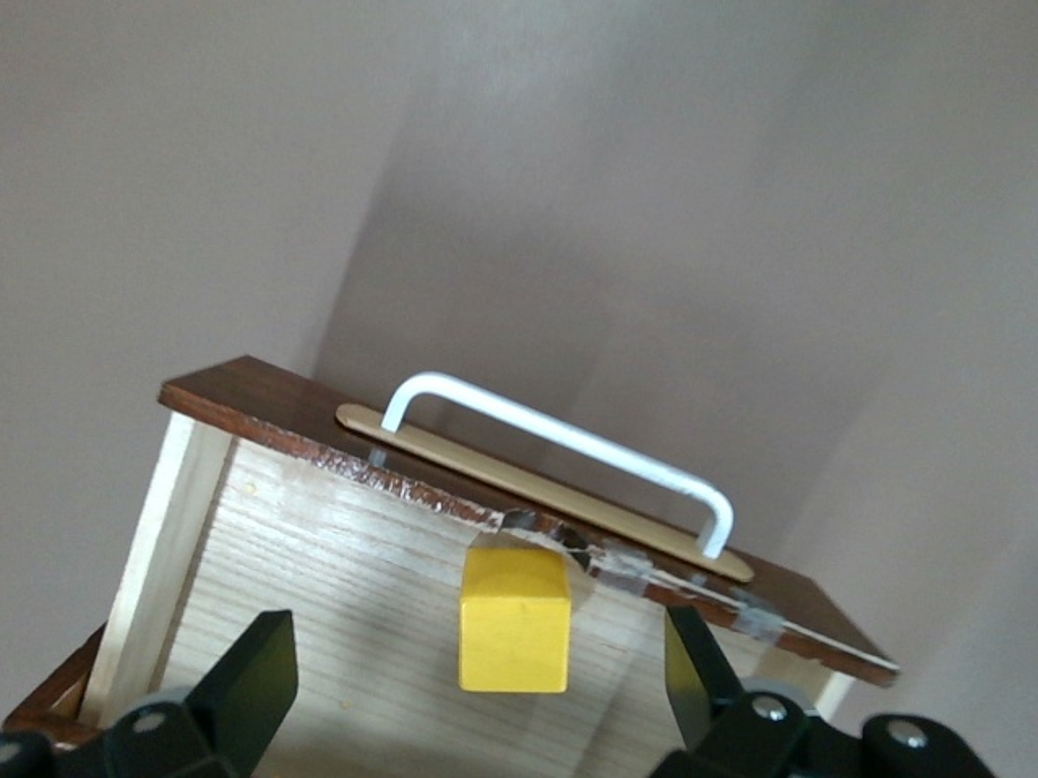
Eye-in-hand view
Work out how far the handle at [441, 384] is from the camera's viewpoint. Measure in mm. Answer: 271 mm
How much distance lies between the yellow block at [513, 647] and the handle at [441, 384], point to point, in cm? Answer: 12 cm
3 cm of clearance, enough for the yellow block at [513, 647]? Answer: No
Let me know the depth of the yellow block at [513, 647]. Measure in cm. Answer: 28 cm
